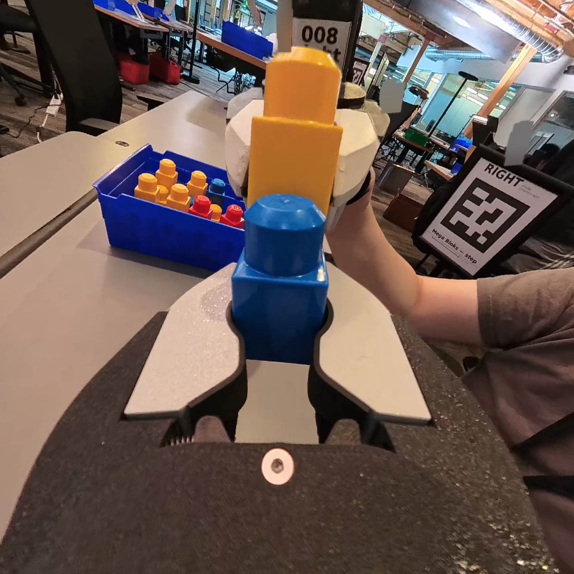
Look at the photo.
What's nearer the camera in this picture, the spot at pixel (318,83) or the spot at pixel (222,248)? spot at pixel (318,83)
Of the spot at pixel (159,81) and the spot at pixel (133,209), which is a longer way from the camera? spot at pixel (159,81)
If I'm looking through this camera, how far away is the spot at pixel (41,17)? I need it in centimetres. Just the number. 80.2
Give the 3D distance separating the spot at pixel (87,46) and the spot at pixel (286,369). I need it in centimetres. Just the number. 149.4
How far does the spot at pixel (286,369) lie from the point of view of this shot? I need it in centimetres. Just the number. 36.7
